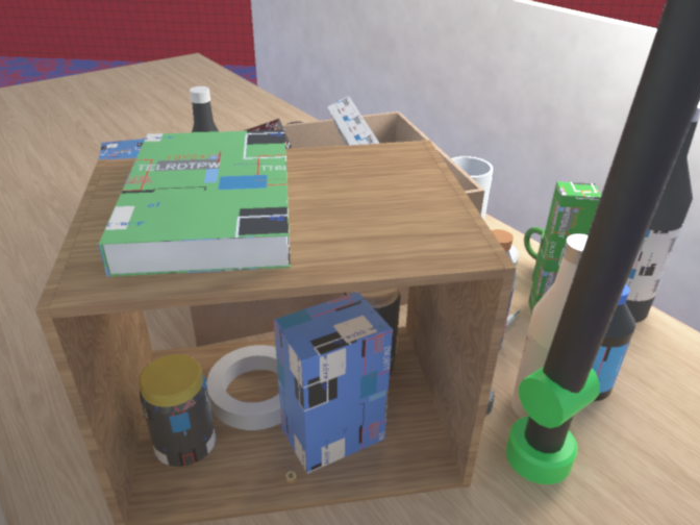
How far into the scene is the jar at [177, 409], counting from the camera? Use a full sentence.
By my estimate, the jar at [177, 409] is 22.6 in from the camera.
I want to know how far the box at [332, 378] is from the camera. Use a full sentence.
The distance between the lens and the box at [332, 378] is 22.1 in.
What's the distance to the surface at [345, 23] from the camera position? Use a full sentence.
The depth of the surface at [345, 23] is 62.0 in.
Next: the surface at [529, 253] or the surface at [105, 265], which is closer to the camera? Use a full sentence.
Of the surface at [529, 253] and the surface at [105, 265], nearest the camera position is the surface at [105, 265].
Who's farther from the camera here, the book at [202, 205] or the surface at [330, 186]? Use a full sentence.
Of the book at [202, 205] and the surface at [330, 186], the camera is farther from the surface at [330, 186].
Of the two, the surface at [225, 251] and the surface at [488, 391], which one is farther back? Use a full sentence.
For the surface at [225, 251] versus the surface at [488, 391], the deeper object is the surface at [488, 391].
